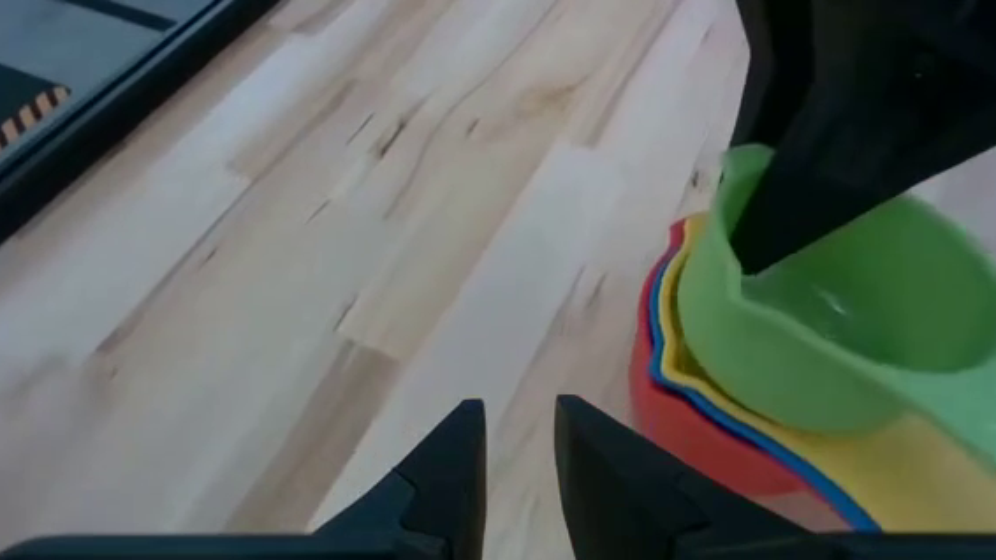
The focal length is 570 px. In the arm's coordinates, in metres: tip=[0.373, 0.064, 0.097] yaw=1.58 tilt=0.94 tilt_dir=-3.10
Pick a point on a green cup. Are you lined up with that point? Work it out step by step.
Green cup: at (805, 361)
Going straight down, the gripper lands at: (511, 548)
Offset right in the image ≈ 0.073 m
Offset up in the image ≈ 0.025 m
Image right, in the arm's axes = (cos(yaw), sin(yaw)) = (cos(1.58), sin(1.58)) = (-0.009, 1.000)
Image up, in the arm's axes = (-sin(yaw), cos(yaw)) = (-1.000, -0.009)
Move = offset right × image right + offset up × image up = 0.073 × (-0.009, 1.000) + 0.025 × (-1.000, -0.009) = (-0.026, 0.073) m
Goal = tip + move = (0.373, 0.064) + (-0.026, 0.073) = (0.347, 0.137) m
Distance to move = √((-0.026)² + 0.073²) = 0.077 m
Lined up (within 0.02 m)? 0.077 ≥ 0.02, so no
